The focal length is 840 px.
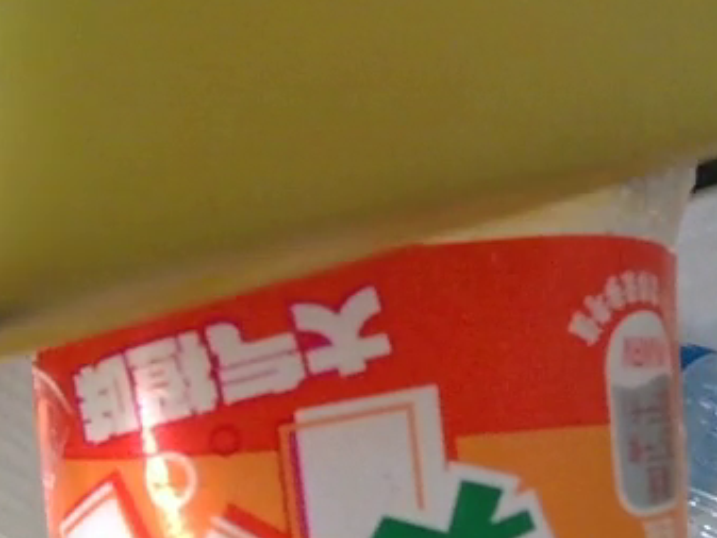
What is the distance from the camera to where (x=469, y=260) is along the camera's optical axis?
56mm

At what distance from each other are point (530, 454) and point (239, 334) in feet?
0.069

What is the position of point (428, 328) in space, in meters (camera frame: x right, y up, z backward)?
(0.005, -0.004, -0.055)

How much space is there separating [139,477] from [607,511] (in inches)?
1.29

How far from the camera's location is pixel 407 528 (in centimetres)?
5.4

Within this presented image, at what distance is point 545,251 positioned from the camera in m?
0.058

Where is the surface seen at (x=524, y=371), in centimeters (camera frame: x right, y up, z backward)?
(1.1, -0.7, -5.6)

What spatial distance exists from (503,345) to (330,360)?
0.012 meters

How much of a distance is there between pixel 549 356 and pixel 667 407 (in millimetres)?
14

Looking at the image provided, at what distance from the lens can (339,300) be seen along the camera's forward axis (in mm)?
55

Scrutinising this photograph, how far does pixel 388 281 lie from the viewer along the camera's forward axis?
5.6 centimetres

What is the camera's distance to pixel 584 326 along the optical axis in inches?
2.31

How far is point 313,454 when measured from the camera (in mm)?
54

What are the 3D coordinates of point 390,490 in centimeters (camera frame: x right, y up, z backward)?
(0.2, -1.5, -5.4)

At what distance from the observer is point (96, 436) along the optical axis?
59 mm

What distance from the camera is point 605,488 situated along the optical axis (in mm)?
58

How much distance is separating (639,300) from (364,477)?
0.025m
